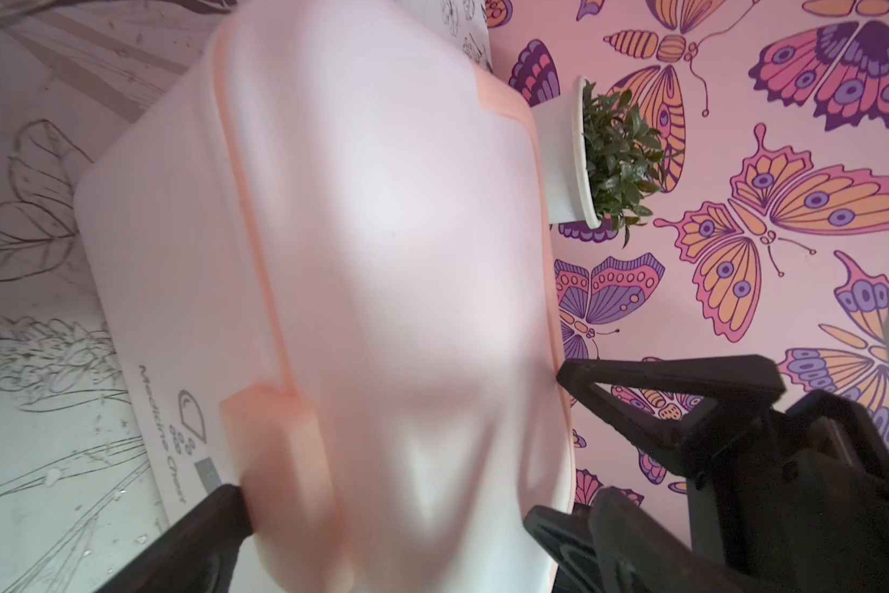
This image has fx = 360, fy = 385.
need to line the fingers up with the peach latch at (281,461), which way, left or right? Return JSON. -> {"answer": "left"}
